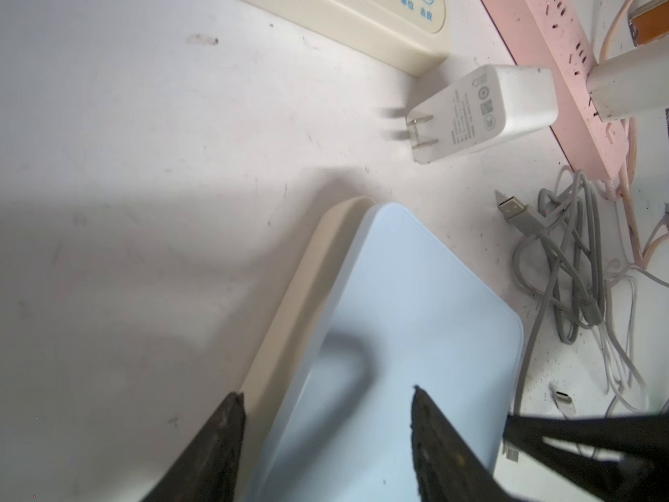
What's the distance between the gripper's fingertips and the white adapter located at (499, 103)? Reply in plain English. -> The gap from the gripper tips to the white adapter located at (499, 103) is around 5.5 inches.
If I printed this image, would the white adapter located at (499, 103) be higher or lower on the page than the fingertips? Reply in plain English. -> In the image, the white adapter located at (499, 103) appears higher than the fingertips.
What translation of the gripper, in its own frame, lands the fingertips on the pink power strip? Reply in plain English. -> The move that takes the tool tip to the pink power strip, in its own frame, is 6.3 inches right, 5.0 inches up and 7.5 inches forward.
